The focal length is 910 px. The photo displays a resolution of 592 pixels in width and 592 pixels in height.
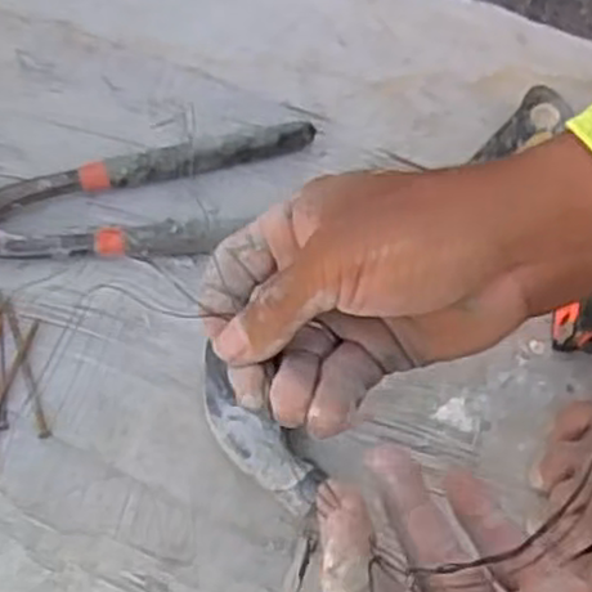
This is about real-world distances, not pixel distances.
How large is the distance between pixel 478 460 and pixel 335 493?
186 mm

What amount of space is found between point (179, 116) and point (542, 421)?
263 millimetres

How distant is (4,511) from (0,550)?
0.72 inches

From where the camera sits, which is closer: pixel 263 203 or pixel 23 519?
pixel 23 519

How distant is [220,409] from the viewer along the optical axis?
0.432 meters

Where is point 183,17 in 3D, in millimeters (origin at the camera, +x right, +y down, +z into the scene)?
(-68, -167, 559)

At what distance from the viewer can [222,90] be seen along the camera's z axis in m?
0.537

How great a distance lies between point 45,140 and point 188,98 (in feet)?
0.279

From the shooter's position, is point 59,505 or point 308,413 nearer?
point 308,413

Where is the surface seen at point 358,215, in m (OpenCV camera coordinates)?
(0.021, -0.027, 0.309)

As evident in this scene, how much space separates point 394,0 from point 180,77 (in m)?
0.144

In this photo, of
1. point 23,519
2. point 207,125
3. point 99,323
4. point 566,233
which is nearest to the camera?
point 566,233

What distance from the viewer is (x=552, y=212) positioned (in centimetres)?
30.1

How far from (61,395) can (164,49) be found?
0.220 m

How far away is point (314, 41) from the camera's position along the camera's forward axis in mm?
561

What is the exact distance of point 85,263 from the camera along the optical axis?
48.1cm

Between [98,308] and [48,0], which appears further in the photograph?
[48,0]

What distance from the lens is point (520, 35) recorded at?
572 millimetres

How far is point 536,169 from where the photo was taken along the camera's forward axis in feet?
0.992

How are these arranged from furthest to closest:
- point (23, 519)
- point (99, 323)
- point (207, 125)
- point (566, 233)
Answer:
point (207, 125)
point (99, 323)
point (23, 519)
point (566, 233)

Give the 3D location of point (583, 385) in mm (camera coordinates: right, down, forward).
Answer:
(151, 47, 481)

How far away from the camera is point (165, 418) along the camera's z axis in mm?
450

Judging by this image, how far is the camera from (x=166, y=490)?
437mm
